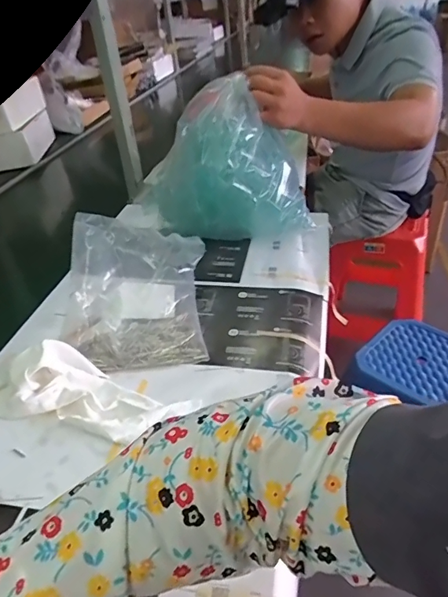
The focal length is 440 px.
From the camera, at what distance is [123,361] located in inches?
22.02

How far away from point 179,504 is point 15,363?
1.161 feet

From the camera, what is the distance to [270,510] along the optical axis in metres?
0.227

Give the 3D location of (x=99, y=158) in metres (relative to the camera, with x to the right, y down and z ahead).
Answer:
(-0.443, -0.498, 1.562)

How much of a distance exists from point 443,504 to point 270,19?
1.046m

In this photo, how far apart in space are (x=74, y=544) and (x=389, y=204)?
123.5 centimetres

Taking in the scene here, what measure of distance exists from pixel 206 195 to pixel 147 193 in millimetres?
359

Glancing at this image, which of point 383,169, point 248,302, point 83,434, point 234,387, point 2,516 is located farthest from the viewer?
point 383,169

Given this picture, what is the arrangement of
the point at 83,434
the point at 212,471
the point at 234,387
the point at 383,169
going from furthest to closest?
the point at 383,169
the point at 234,387
the point at 83,434
the point at 212,471

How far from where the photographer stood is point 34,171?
129.6 centimetres

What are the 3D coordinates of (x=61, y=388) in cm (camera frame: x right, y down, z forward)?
(-19.1, 10.6, 51.7)

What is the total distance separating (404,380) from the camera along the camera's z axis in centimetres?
102.7

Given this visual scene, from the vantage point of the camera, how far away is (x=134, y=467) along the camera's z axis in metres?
0.259

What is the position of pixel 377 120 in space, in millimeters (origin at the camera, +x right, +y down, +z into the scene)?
(278, -324, 798)

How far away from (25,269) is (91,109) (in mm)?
818

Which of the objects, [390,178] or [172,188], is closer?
[172,188]

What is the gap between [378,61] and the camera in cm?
101.8

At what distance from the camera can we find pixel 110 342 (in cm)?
56.0

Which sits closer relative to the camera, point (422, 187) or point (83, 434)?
point (83, 434)

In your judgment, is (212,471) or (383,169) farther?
(383,169)

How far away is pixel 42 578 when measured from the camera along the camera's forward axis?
0.227 metres

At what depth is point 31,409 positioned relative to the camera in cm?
49.9

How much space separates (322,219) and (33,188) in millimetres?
893
